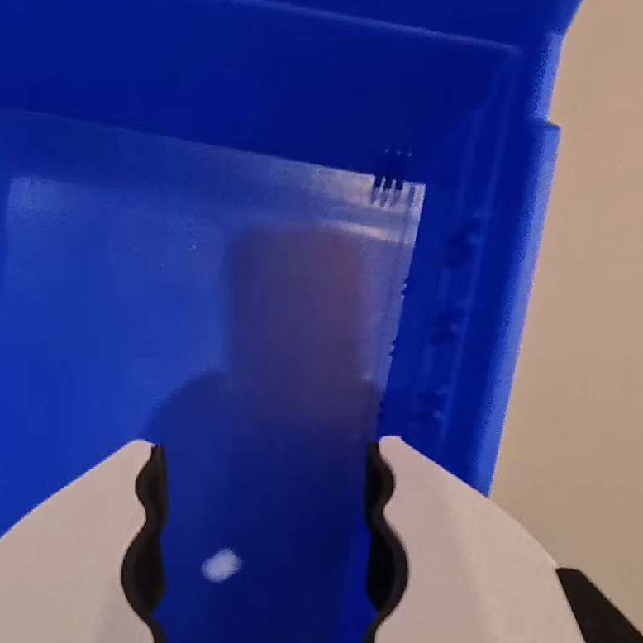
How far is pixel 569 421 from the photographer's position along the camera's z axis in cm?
25.7

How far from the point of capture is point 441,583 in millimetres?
87

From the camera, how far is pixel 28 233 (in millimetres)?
259

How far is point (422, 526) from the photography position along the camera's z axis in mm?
100

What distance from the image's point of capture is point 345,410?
252mm

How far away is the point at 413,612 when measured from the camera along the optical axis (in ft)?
0.266

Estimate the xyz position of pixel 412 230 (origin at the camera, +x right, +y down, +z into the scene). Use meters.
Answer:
(0.033, -0.030, 0.265)

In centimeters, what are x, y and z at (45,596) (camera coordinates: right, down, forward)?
(-3.7, 3.6, 8.1)

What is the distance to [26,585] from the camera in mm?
83

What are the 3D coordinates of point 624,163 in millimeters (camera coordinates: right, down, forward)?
(110, -53, 274)

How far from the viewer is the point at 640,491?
9.98 inches

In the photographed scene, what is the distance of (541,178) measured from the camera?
6.48 inches
